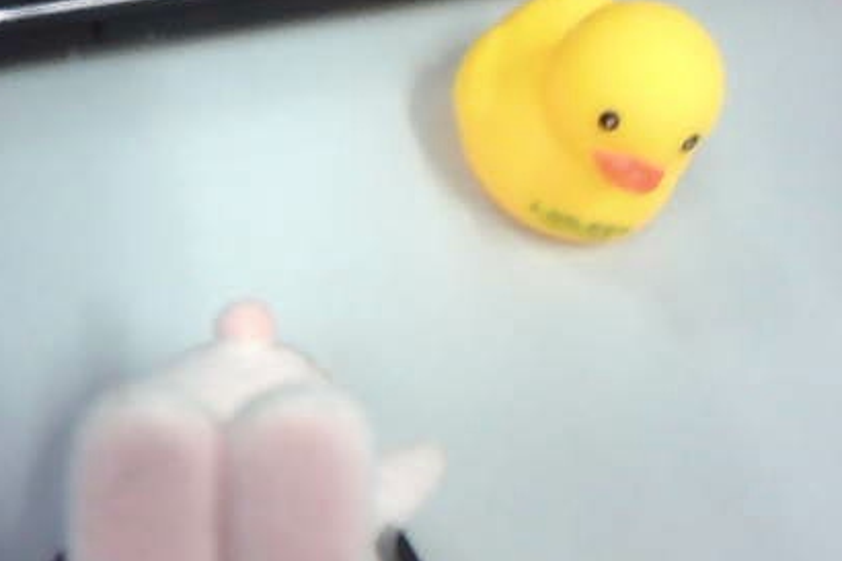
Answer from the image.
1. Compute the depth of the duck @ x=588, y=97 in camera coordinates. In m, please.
0.150 m
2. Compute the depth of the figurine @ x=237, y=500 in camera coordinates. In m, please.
0.085 m
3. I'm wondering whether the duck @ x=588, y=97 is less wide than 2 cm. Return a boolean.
false
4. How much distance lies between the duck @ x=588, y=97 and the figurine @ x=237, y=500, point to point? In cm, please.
9.2 cm
